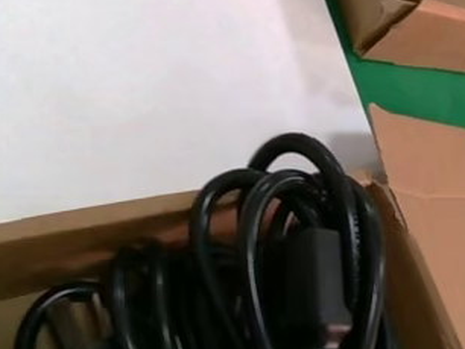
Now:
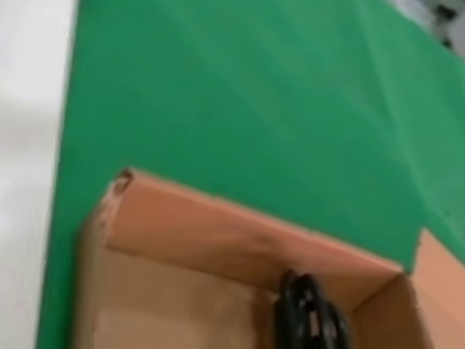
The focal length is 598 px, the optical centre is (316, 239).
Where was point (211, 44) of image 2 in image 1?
out of view
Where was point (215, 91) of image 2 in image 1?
out of view
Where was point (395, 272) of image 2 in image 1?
out of view
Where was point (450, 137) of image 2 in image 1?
out of view
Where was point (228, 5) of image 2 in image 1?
out of view
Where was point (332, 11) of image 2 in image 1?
out of view
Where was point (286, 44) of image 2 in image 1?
out of view
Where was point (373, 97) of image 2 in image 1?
out of view
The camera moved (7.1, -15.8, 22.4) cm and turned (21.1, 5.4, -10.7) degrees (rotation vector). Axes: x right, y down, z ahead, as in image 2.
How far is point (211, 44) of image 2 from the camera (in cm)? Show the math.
In image 1: out of view, so can't triangulate
Depth: about 43.9 cm
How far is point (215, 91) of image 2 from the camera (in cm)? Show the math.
In image 1: out of view, so can't triangulate
Depth: about 41.1 cm
